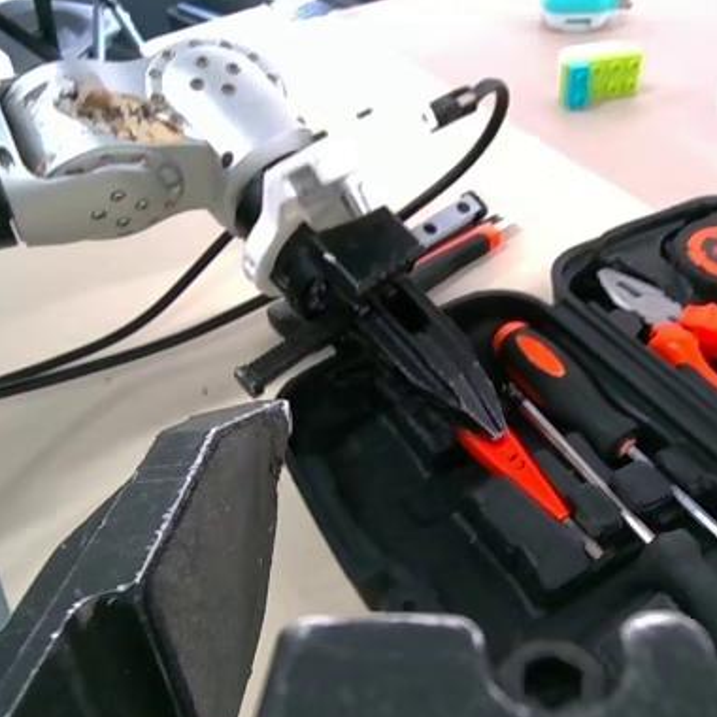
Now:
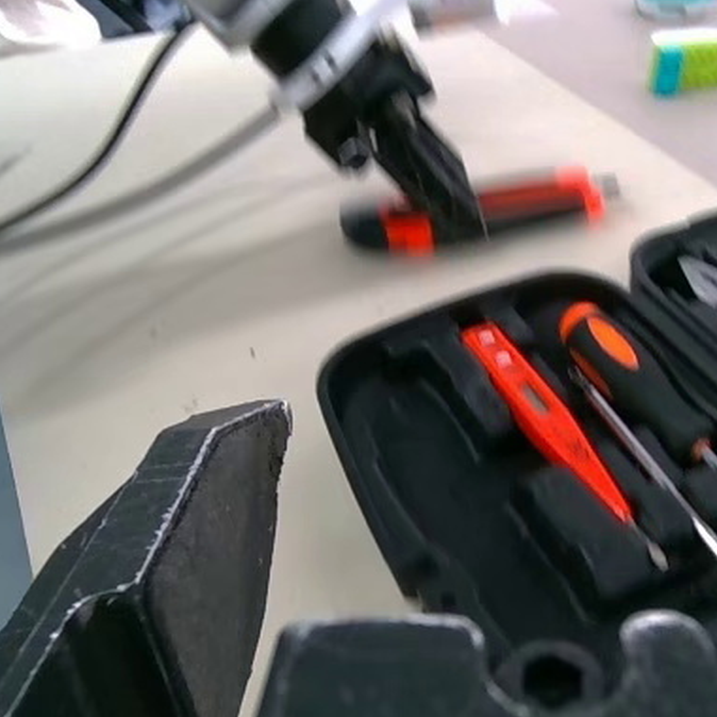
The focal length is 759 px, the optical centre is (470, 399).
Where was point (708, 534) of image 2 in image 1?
[638, 526]
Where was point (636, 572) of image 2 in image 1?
[575, 565]
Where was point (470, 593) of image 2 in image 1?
[429, 600]
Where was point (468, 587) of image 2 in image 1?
[427, 595]
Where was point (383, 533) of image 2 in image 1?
[344, 553]
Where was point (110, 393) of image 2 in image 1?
[71, 444]
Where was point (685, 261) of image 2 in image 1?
[603, 273]
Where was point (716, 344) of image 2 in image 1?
[633, 348]
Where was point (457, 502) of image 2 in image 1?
[410, 517]
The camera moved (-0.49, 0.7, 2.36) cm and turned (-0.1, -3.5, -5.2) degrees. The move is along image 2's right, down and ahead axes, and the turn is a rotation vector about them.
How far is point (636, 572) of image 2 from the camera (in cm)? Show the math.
Match in image 1: (575, 565)
Lens distortion: small
Without the rotation = (575, 565) rotated by (0.1, 3.5, 5.2) degrees = (607, 576)
Parallax in x = 607 − 636 = -29 px
Pixels from centre = 607 − 470 = 137 px
Depth = (focal length × move right − pixels from centre × move ahead) / parallax = (759 × (-0.49) − 137 × 2.36) / (-29) = (-371.91 − 323.32) / (-29) = -695.23 / (-29) = 24.0 cm
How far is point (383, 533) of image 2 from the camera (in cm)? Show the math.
Match in image 1: (344, 553)
Lens distortion: small
Without the rotation = (344, 553) rotated by (0.1, 3.5, 5.2) degrees = (378, 540)
Parallax in y = 540 − 533 = 7 px, too small to triangulate
Depth by eye ≈ 23.6 cm
